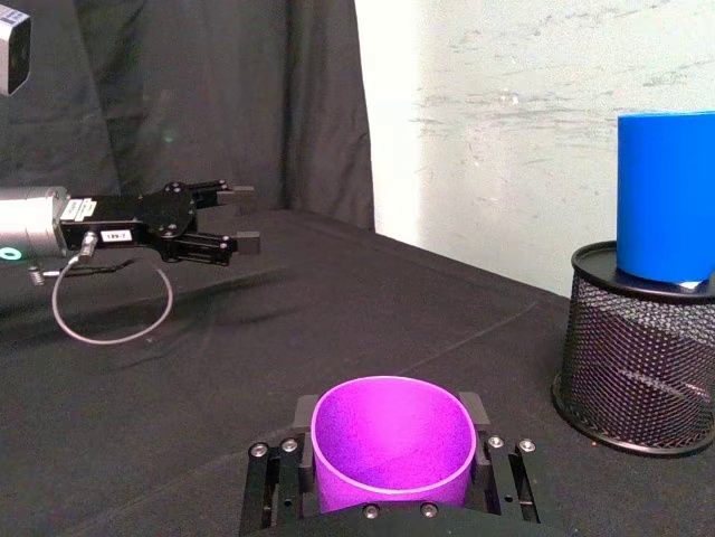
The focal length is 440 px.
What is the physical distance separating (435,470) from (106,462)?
205 mm

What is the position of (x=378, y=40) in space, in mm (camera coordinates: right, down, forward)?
(49, -527, 1010)

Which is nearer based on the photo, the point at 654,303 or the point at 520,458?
the point at 520,458

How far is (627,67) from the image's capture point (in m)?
0.58

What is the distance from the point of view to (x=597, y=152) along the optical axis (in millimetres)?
644

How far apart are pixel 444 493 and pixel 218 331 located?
32.3 cm

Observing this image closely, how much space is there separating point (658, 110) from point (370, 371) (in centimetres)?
52.5

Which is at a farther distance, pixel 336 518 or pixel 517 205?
pixel 517 205

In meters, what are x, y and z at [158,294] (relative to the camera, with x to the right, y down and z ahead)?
(-0.226, 0.029, 0.500)

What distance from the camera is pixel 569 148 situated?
0.68 meters

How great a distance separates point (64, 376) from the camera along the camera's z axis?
0.35 metres

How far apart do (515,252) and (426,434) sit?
718mm

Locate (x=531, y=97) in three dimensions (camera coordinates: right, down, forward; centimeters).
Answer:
(28.5, -28.0, 71.5)

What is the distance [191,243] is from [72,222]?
9.1cm

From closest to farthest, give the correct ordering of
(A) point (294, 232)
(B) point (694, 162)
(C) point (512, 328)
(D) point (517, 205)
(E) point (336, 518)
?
(E) point (336, 518)
(B) point (694, 162)
(C) point (512, 328)
(A) point (294, 232)
(D) point (517, 205)

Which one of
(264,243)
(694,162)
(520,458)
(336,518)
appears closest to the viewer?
(336,518)

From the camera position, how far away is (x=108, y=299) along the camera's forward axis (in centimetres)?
49.3

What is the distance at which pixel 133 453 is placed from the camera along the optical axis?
0.866ft

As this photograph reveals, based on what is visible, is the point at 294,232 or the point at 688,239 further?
the point at 294,232

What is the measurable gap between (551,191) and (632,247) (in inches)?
21.17

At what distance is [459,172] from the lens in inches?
35.32

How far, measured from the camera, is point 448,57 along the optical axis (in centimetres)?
84.5

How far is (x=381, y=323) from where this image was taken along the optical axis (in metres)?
0.41
